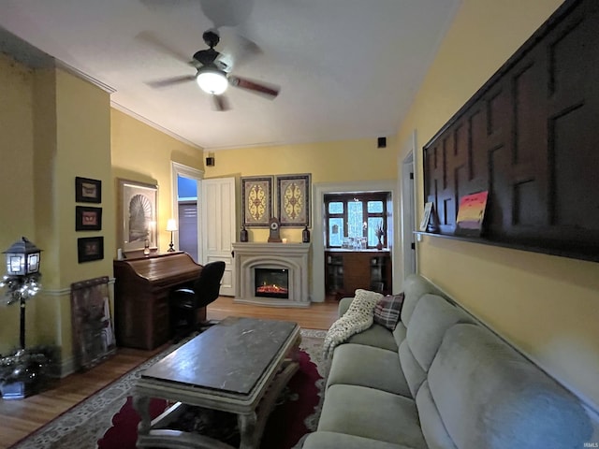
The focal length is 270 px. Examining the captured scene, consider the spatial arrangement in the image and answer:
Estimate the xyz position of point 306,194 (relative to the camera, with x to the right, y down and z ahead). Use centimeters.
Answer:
(13, -55, 495)

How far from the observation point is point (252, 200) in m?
5.17

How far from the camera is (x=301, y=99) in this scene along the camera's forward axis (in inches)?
129

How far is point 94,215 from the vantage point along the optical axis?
2832 mm

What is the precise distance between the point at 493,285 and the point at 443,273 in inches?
33.2

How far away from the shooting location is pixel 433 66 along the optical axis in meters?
2.44

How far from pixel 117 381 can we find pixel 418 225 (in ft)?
10.5

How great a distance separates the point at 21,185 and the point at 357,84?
337cm

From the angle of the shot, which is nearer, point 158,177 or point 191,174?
point 158,177

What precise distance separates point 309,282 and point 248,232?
1478mm

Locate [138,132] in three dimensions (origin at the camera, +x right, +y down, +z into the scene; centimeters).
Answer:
(-222, -127, 378)

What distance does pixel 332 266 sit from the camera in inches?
214

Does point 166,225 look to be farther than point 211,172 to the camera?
No

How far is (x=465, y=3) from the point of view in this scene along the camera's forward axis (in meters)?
1.73

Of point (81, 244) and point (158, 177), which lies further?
point (158, 177)

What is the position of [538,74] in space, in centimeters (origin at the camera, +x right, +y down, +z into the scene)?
(83, -52, 95)

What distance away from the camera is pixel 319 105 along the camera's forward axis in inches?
136

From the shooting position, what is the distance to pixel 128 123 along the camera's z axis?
361 centimetres

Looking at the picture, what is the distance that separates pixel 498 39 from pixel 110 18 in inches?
97.2

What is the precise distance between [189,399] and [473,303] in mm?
1693

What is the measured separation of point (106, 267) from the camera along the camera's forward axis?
2.96 metres

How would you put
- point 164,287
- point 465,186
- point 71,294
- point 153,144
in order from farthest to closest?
point 153,144 > point 164,287 > point 71,294 > point 465,186

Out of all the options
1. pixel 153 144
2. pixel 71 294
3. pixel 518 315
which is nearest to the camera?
pixel 518 315
